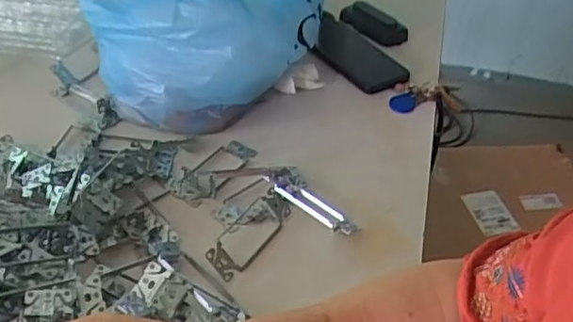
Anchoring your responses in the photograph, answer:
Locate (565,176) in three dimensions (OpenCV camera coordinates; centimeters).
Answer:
(54.4, 3.0, 114.4)

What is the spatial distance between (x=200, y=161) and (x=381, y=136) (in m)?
0.215

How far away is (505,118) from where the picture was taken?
1.875m

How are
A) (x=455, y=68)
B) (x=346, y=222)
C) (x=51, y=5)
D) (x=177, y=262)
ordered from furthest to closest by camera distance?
(x=455, y=68)
(x=51, y=5)
(x=346, y=222)
(x=177, y=262)

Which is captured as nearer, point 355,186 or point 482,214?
point 355,186

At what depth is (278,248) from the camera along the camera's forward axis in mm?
555

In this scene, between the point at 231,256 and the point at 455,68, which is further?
the point at 455,68

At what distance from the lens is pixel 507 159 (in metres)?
1.155

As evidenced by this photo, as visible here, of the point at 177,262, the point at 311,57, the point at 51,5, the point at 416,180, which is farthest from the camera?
the point at 51,5

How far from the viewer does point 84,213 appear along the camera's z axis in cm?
51.4

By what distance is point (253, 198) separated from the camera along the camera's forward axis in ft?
1.958

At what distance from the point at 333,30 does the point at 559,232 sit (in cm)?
54.6

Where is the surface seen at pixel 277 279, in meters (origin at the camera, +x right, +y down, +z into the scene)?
(-0.008, 0.109, 0.540)

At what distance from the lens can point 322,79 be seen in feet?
2.433

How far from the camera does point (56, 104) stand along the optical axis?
712mm

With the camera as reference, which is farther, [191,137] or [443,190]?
[443,190]

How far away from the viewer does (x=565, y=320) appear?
312 millimetres

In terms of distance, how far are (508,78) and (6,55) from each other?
5.308 feet

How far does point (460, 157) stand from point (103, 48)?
2.343ft

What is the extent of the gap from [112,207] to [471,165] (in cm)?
78.4

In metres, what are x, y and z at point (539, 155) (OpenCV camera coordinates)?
(0.505, -0.010, 1.173)

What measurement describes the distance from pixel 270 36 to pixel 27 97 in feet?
1.010

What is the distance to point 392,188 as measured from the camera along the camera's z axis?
61.9 centimetres
